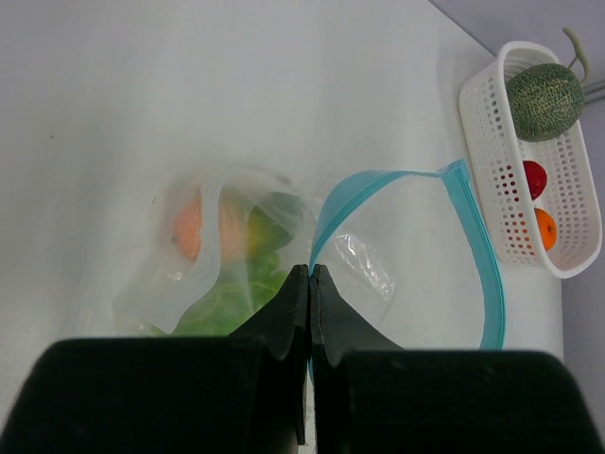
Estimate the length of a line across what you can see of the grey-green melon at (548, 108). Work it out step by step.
Actual size ≈ 11.5 cm
Opposite edges: (537, 65), (555, 136)
Size in the image = √((555 − 537)² + (136 − 65)²) = 73 px
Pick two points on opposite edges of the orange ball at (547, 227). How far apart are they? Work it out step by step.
Actual size ≈ 5.8 cm
Opposite edges: (544, 211), (552, 246)
Size in the image = √((552 − 544)² + (246 − 211)²) = 36 px
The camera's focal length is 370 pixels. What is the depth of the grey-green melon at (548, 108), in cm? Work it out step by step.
Depth = focal length × actual size / size in the image = 370 × 11.5 / 73 = 58.3 cm
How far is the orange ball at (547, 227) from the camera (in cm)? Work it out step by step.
Depth = focal length × actual size / size in the image = 370 × 5.8 / 36 = 59.6 cm
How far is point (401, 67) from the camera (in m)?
0.52
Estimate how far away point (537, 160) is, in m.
0.68
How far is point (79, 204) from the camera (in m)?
0.28
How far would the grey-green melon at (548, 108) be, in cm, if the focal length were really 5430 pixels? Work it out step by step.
Depth = focal length × actual size / size in the image = 5430 × 11.5 / 73 = 855.4 cm
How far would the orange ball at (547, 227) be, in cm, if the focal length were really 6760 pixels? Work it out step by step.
Depth = focal length × actual size / size in the image = 6760 × 5.8 / 36 = 1089.1 cm
